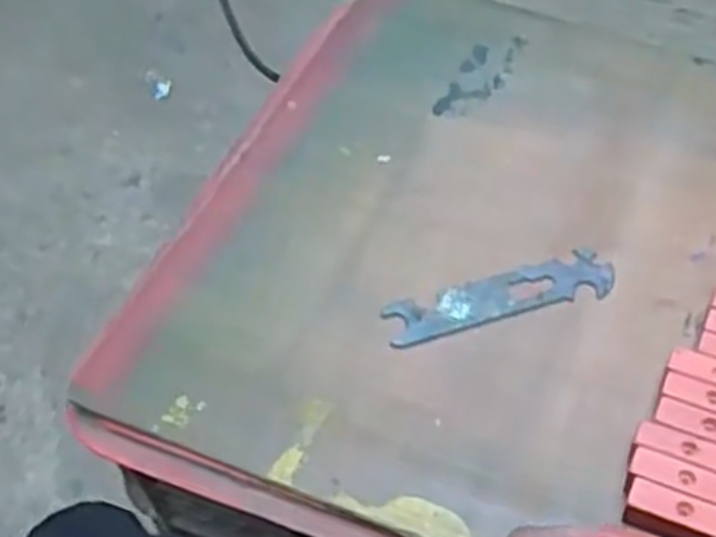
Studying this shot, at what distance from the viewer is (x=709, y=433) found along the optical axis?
0.496 metres

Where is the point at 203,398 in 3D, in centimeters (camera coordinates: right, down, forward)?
(-8.3, 7.2, 56.9)

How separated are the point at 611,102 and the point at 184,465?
0.372 m

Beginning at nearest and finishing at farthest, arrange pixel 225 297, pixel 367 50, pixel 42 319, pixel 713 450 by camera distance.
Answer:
pixel 713 450 < pixel 225 297 < pixel 367 50 < pixel 42 319

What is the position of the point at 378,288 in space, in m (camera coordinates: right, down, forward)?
(0.014, 0.012, 0.596)

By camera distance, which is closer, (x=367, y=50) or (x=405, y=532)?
(x=405, y=532)

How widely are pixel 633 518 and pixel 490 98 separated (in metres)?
0.320

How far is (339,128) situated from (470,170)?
93 mm

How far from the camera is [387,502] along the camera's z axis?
0.525m

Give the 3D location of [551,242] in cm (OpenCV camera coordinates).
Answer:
(11.9, -1.6, 60.9)

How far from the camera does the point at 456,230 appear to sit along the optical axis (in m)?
0.622

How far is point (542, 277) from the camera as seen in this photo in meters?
0.590

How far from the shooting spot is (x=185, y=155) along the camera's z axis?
3.781 feet

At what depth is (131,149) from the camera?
3.768 ft

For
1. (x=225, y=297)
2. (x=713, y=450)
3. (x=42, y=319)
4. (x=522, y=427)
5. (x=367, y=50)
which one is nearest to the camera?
(x=713, y=450)

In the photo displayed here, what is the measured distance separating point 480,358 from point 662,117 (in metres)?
0.238

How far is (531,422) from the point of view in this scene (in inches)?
21.26

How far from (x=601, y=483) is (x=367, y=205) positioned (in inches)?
9.00

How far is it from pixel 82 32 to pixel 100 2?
5.1 cm

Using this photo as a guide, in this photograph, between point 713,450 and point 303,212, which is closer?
point 713,450

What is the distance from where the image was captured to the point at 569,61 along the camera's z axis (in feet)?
2.329

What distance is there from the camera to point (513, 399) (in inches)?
21.62

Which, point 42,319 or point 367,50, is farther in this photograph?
point 42,319
